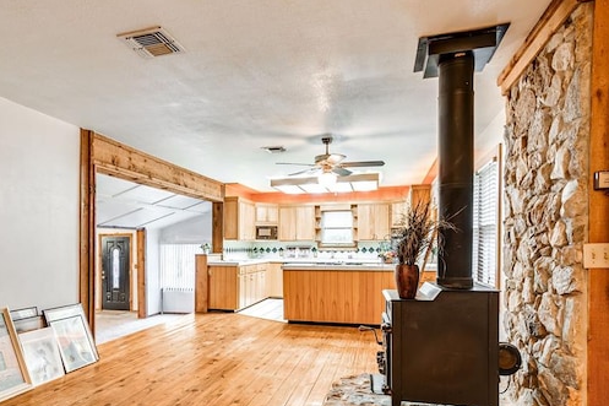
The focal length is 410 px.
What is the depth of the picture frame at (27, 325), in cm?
373.2
